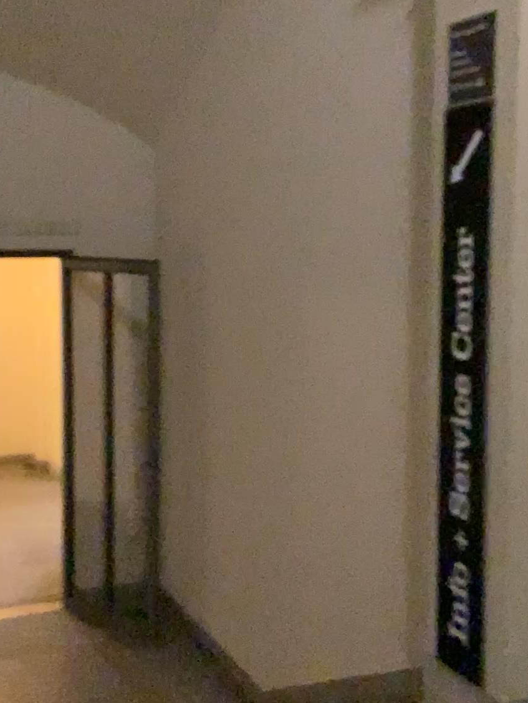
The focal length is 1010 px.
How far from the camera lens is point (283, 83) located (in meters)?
4.43

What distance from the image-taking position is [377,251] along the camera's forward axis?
3705 mm

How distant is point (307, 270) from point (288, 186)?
0.42 meters

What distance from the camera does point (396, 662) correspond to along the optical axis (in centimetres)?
373

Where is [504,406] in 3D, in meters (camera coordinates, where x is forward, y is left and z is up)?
(2.45, -0.59, -0.13)

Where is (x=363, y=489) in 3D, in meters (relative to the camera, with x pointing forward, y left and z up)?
(3.90, -0.38, -0.54)

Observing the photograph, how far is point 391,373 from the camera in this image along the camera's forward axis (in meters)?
3.64

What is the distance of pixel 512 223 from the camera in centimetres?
240

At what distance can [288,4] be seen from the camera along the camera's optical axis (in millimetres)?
4346

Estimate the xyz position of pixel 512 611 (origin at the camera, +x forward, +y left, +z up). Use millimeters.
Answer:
(2543, -630, -658)

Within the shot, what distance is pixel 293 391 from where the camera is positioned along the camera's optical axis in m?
4.46

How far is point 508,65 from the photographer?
2.37m

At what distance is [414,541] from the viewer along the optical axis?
3.54 meters
